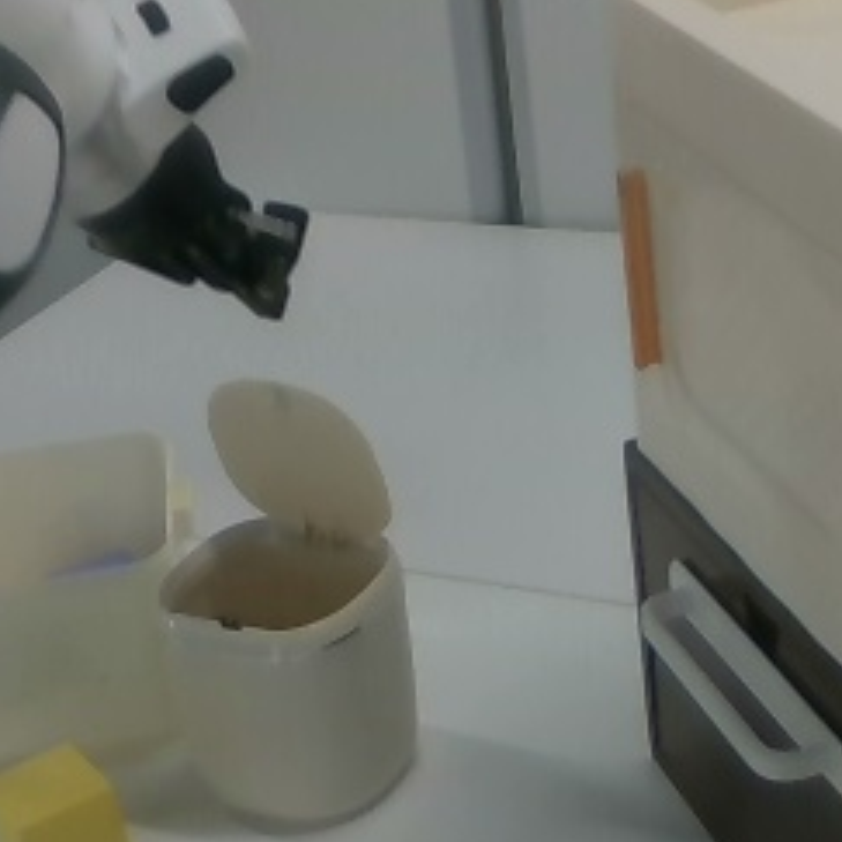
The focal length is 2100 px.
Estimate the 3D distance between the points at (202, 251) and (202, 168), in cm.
5.2
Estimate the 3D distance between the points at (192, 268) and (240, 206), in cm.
5.8
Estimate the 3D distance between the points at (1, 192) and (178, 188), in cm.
15.6
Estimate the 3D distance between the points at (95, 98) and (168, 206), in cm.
8.4
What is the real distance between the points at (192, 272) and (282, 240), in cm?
6.7
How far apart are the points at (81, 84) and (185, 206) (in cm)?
10.3
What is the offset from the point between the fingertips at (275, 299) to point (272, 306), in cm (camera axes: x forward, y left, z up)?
-1.4, 0.1, -0.6
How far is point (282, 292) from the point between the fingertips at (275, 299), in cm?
2.1
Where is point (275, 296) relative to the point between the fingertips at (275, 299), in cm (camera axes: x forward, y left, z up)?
-2.4, -0.2, -0.3
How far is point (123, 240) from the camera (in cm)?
100.4
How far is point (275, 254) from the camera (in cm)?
104.3
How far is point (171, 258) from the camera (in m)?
1.069
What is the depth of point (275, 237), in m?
1.041
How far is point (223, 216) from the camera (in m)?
1.021
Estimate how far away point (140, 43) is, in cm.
93.5
